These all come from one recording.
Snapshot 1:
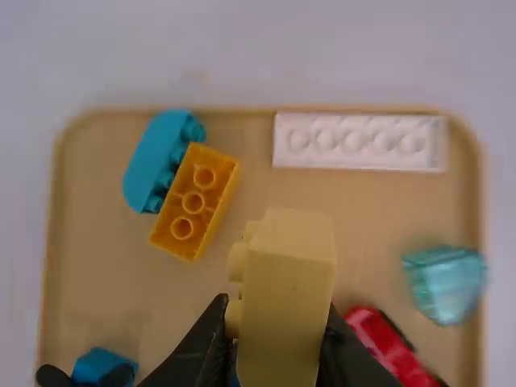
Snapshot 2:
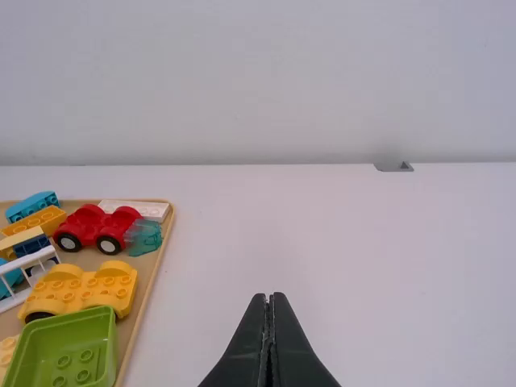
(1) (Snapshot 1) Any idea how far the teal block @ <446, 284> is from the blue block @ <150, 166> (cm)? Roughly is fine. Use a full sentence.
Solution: The straight-line distance between the teal block @ <446, 284> and the blue block @ <150, 166> is 16 centimeters.
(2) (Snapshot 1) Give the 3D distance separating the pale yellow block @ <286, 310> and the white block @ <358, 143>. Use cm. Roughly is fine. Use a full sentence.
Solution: The segment joining the pale yellow block @ <286, 310> and the white block @ <358, 143> has a length of 13 centimeters.
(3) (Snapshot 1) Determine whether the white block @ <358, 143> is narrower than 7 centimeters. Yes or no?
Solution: Yes
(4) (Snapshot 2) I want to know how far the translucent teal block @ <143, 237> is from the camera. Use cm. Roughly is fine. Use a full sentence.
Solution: The distance between the lens and the translucent teal block @ <143, 237> is 36 centimeters.
